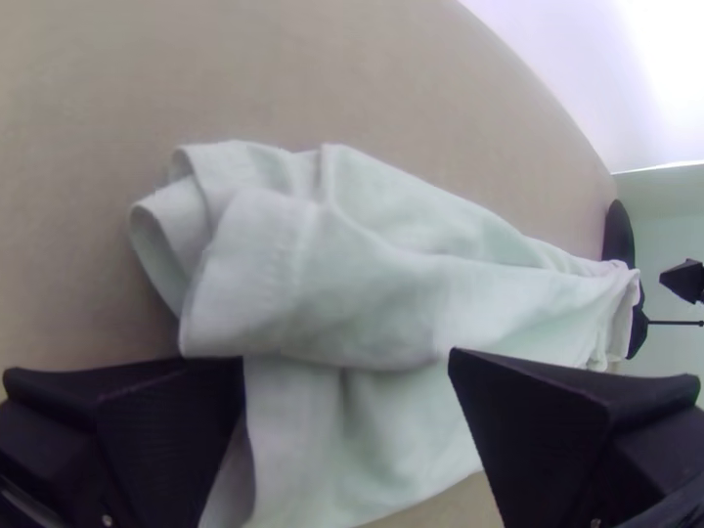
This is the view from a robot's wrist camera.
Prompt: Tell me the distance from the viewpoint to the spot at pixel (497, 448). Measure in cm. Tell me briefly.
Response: 7.2 cm from the camera.

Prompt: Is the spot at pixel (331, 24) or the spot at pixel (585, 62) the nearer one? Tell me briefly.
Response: Should be the spot at pixel (331, 24).

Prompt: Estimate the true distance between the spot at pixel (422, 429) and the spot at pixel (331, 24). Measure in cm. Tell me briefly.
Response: Just about 20.6 cm.

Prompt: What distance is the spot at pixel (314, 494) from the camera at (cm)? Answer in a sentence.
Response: It's 11.3 cm away.

